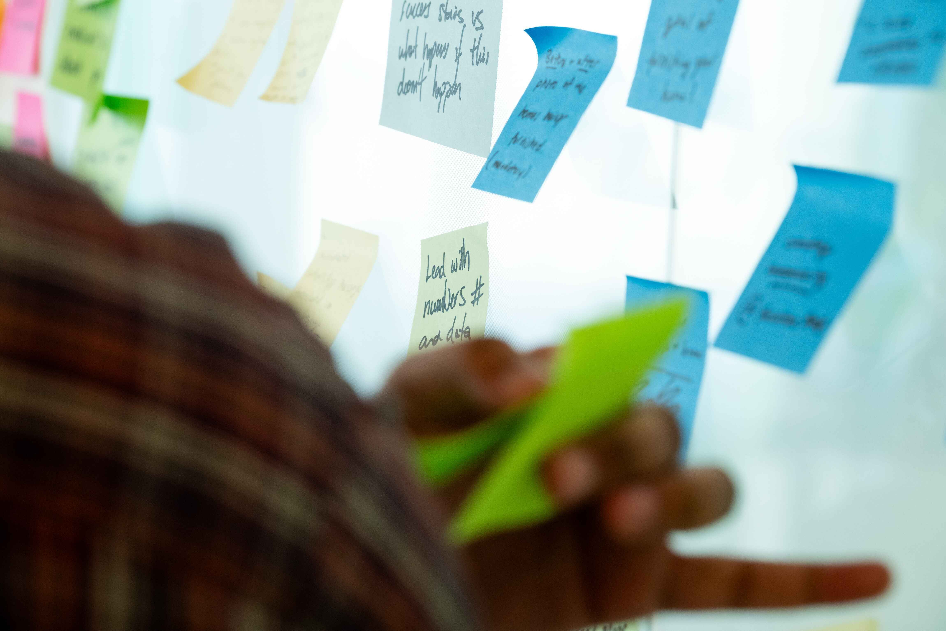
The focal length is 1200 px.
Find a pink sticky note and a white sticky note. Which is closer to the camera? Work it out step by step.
Pink sticky note: at (30, 127), depth ≈ 91.4 cm
White sticky note: at (451, 289), depth ≈ 57.6 cm
Comparison: 57.6 < 91.4
Closer: white sticky note
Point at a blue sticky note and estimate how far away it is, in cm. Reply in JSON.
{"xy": [809, 267], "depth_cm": 42.2}
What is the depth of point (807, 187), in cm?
42.8
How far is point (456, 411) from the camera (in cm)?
31.4
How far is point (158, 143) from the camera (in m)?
0.79
